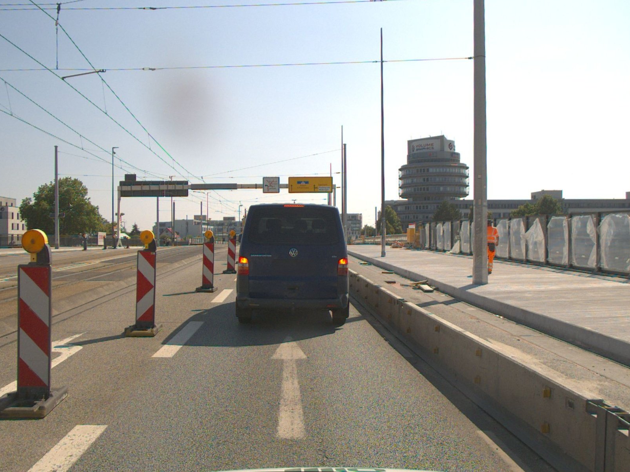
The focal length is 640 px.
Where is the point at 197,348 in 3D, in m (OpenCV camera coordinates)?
(-1.55, 1.42, 8.37)

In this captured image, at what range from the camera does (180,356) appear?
7.70 m

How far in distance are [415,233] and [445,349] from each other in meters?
40.8

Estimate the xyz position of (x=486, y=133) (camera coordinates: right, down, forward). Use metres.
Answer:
(4.66, -2.66, 17.35)

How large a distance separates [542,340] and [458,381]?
12.9ft

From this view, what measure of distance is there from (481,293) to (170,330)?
7882 millimetres

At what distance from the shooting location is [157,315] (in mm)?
11497

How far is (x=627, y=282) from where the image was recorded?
641 inches

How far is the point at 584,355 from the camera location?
28.8ft

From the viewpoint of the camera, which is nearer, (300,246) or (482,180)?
(300,246)

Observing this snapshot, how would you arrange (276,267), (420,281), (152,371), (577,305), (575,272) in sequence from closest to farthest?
(152,371) → (276,267) → (577,305) → (575,272) → (420,281)

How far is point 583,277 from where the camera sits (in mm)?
18142

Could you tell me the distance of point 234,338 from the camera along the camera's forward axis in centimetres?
915

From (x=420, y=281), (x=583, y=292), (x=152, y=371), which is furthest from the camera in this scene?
(x=420, y=281)

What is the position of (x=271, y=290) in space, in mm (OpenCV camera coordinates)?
(-685, 806, 9925)

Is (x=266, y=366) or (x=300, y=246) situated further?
(x=300, y=246)

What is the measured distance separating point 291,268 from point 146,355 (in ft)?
9.61

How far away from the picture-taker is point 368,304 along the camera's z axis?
13.5 metres

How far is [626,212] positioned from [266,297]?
1319 centimetres

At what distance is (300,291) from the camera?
32.6ft

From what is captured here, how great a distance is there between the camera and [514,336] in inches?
388

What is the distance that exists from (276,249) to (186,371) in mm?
3308

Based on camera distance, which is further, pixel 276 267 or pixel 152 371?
pixel 276 267
